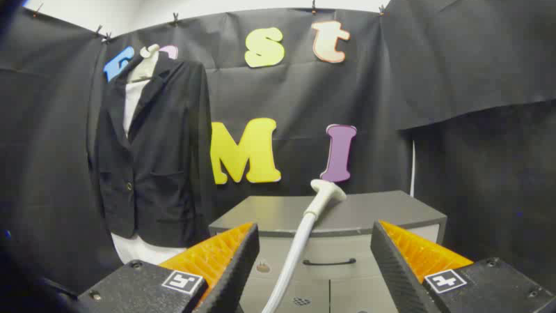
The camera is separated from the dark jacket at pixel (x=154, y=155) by 57cm.
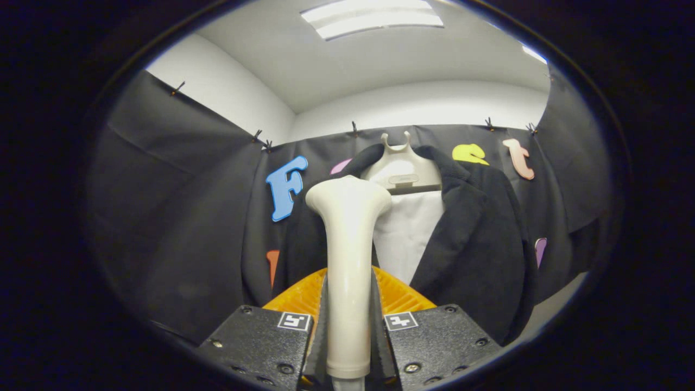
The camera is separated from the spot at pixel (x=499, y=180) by 22cm.
